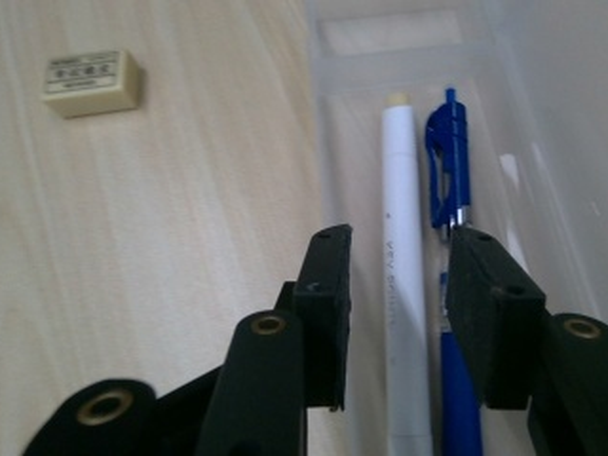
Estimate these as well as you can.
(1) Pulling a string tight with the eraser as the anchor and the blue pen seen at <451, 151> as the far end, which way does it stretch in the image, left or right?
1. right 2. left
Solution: 1. right
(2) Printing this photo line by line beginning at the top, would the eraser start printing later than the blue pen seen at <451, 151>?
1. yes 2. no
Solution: 2. no
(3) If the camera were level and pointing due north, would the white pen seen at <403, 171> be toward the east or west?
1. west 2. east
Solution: 2. east
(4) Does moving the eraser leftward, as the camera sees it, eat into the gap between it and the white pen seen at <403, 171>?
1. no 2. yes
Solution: 1. no
